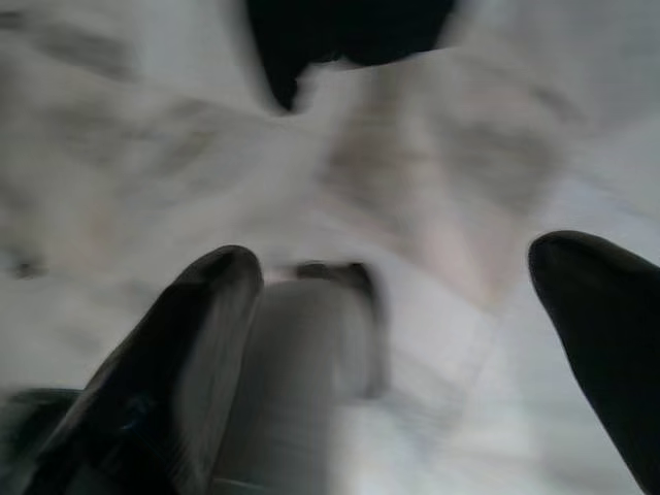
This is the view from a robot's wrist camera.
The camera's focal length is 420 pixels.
How far is the point at 453,411 away from the point at 101,51? I need it in cm. A rough figure will do. Answer in JSON.
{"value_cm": 93}
Along the viewing direction, how far away is the point at 453,411? I need it in cm. A rough figure will do. Answer in JSON.
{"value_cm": 60}
What's the distance between the point at 101,68 and the point at 163,81? I need it in cm. A rough figure will do. Answer in JSON.
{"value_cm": 14}
Guess how far the point at 101,51 is from the lens. I need it in cm. A rough figure will do. Answer in JSON.
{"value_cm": 83}
Between the point at 139,266 and the point at 42,144, what's the distance? I need it in cm. A rough figure will do. Answer in JSON.
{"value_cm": 33}
Looking at this photo, what's the depth of the point at 42,144? I need it in cm. A rough figure will do. Answer in JSON.
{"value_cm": 85}
Work out how far the point at 47,290 is from the camera's viewpoint. I need it in cm. A rough figure will do. Answer in JSON.
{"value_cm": 85}
